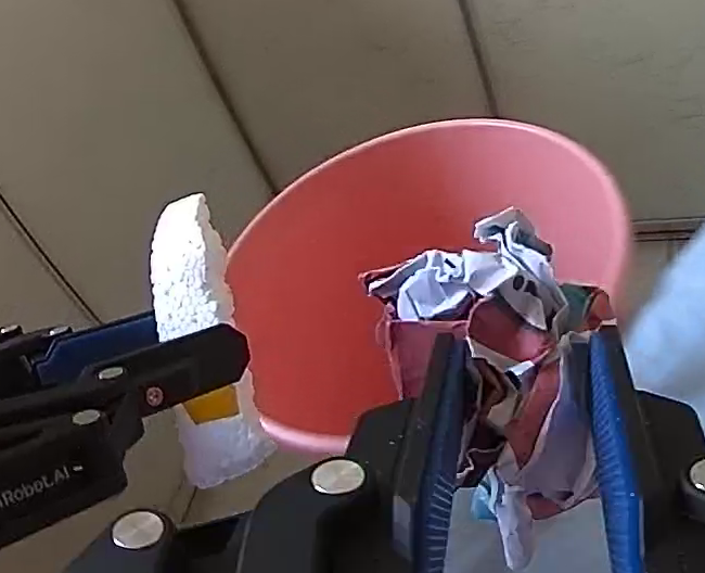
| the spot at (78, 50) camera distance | 69.0 cm |
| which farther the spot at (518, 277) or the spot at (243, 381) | The spot at (243, 381) |
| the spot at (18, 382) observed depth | 20.6 cm |
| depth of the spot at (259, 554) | 7.1 cm |
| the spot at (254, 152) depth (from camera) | 98.4 cm |
